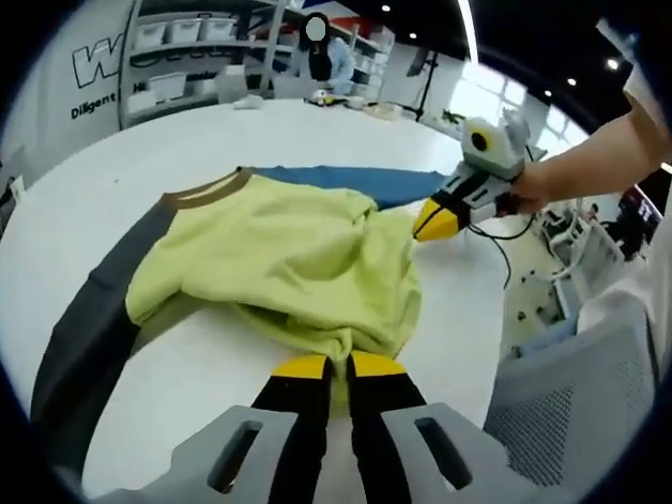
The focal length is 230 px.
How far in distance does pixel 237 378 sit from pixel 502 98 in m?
6.42

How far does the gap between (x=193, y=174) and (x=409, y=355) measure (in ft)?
1.24

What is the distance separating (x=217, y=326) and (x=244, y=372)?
4.1 cm

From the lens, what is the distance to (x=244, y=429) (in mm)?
47

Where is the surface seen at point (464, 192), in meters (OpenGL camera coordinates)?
(0.150, 0.070, -0.228)

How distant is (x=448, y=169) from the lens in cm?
60.6

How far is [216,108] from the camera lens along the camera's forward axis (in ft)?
2.45

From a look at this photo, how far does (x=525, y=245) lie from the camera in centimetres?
219.5

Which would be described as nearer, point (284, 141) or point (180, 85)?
point (284, 141)

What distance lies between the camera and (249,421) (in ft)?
0.16

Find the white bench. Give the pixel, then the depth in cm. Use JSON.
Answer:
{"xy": [205, 133], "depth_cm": 45.8}

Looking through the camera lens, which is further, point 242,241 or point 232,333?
point 242,241

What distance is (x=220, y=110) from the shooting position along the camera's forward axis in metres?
0.71

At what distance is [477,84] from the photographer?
3.51 m

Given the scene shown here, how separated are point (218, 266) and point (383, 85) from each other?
18.461 ft

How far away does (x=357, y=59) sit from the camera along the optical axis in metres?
2.84

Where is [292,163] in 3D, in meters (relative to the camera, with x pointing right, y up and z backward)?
(-0.077, 0.157, -0.377)

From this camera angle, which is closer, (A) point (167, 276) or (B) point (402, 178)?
(A) point (167, 276)
